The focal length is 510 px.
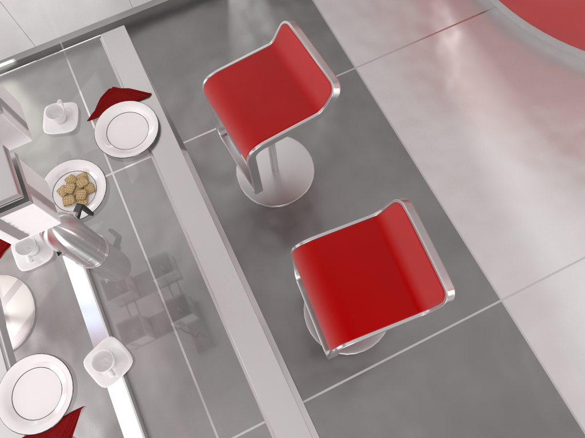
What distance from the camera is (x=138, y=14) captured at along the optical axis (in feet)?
10.2

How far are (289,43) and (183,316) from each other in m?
1.17

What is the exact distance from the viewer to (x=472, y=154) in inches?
107

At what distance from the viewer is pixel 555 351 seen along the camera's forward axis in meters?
2.37

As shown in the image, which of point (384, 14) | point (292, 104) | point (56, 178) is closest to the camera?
point (56, 178)

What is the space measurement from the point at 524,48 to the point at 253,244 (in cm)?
194

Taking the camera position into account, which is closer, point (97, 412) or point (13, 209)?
point (13, 209)

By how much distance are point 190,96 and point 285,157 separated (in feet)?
2.22

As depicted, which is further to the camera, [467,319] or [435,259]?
[467,319]

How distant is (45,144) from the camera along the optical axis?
1.69 meters

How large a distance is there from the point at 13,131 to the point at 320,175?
185cm

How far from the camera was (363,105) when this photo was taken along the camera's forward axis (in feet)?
9.32

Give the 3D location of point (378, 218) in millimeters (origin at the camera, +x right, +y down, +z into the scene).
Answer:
(311, -3, 1834)

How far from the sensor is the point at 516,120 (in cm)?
278

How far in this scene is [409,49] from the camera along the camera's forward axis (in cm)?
295

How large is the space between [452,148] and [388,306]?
133 centimetres

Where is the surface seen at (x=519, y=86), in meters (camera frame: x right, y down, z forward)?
(1.27, -0.74, 2.85)

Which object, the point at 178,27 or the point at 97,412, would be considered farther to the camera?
the point at 178,27

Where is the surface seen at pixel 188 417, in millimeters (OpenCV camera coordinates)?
(-285, 546, 1394)

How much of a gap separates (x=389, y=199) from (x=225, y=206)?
2.84 ft

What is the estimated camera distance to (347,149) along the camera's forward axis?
2.76 metres

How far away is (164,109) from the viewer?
93.0 inches

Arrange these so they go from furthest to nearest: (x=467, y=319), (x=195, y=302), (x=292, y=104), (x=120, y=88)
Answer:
(x=467, y=319) → (x=292, y=104) → (x=120, y=88) → (x=195, y=302)
